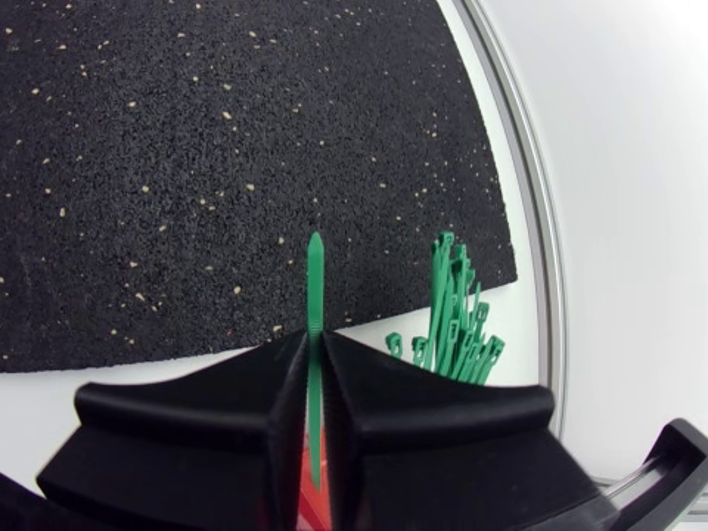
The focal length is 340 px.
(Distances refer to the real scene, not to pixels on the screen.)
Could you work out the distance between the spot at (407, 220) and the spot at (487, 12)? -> About 486 mm.
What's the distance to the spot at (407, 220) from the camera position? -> About 296 mm.
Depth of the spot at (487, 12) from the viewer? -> About 446 mm.
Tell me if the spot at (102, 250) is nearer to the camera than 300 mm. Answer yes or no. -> Yes.
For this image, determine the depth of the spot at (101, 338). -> About 158 mm.
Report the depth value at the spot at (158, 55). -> About 185 mm.
